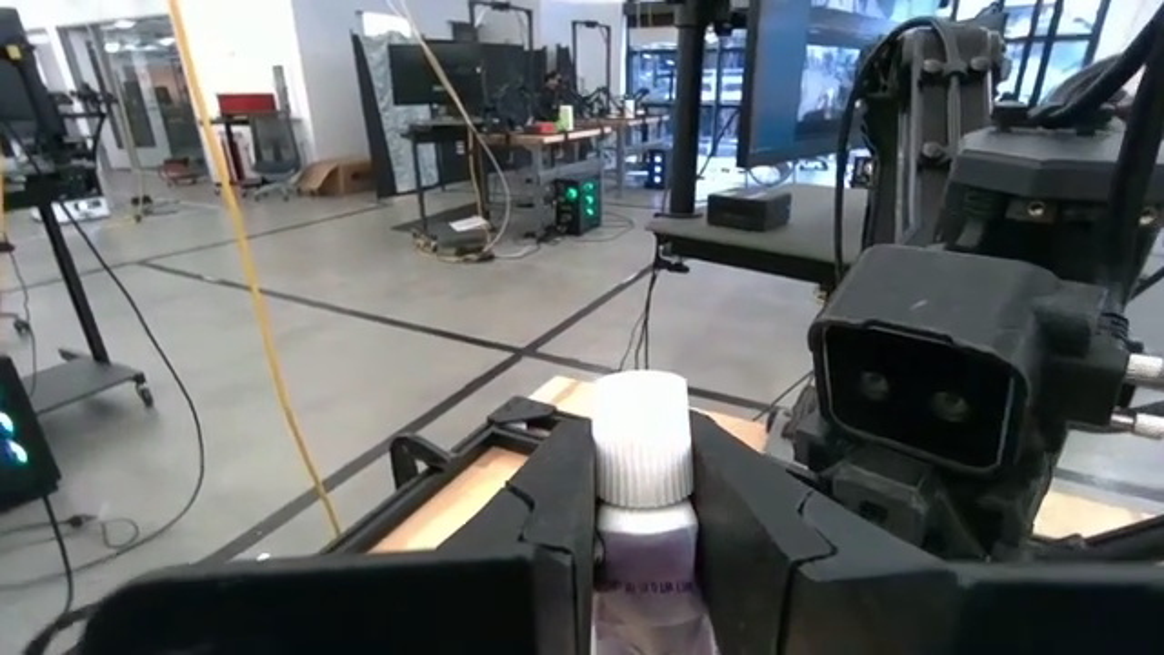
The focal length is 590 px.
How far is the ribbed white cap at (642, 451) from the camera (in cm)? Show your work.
True size ≈ 2.3 cm
Opposite edges: (638, 371), (645, 507)
Size in the image = sqrt((645 - 638)^2 + (507 - 371)^2) = 136 px
Depth = focal length * true size / size in the image = 590 * 2.3 / 136 = 10.0 cm
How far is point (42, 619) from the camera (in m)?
1.462
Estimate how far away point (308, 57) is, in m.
5.869
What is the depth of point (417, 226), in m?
5.279
